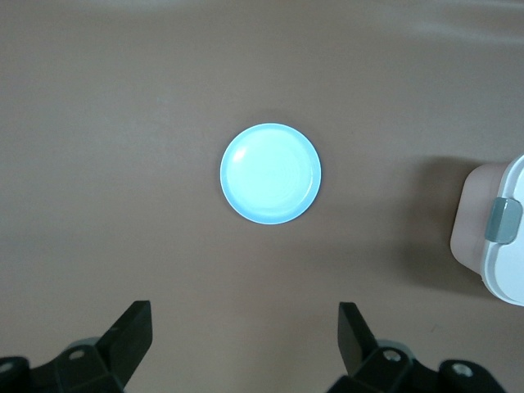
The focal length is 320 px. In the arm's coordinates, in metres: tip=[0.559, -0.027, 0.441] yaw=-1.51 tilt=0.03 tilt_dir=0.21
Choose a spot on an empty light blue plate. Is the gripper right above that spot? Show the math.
Empty light blue plate: pixel (271, 173)
Where the gripper would land: (260, 219)
Error right in the picture ≈ 0.022 m
Error up in the picture ≈ 0.086 m
Picture right, in the arm's axes = (cos(yaw), sin(yaw)) = (cos(-1.51), sin(-1.51)) = (0.061, -0.998)
Picture up, in the arm's axes = (-sin(yaw), cos(yaw)) = (0.998, 0.061)
Move = error right × picture right + error up × picture up = 0.022 × (0.061, -0.998) + 0.086 × (0.998, 0.061) = (0.087, -0.017) m
Goal = tip + move = (0.559, -0.027) + (0.087, -0.017) = (0.646, -0.044) m
Length of the move = √(0.087² + (-0.017)²) = 0.089 m
Lined up (within 0.02 m)? 0.089 ≥ 0.02, so no
